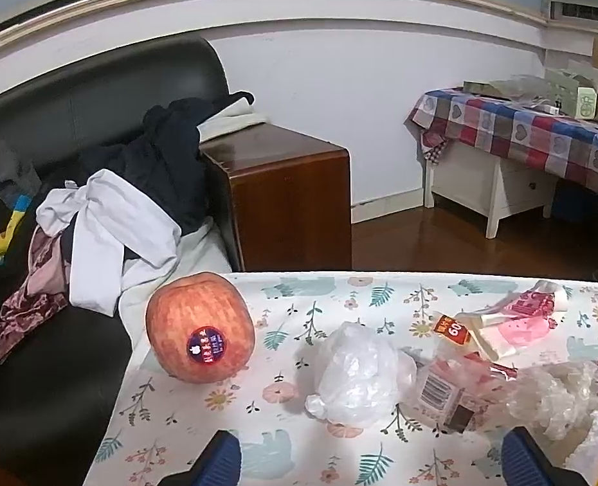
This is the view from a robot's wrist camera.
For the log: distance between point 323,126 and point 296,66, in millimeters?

Approximately 250 millimeters

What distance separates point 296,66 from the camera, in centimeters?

Approximately 124.7 centimeters

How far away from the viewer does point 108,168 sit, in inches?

Approximately 26.6 inches

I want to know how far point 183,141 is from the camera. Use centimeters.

Approximately 70.0 centimeters

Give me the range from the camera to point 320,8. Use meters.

Approximately 1.137 meters

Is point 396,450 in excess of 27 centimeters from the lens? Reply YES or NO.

NO

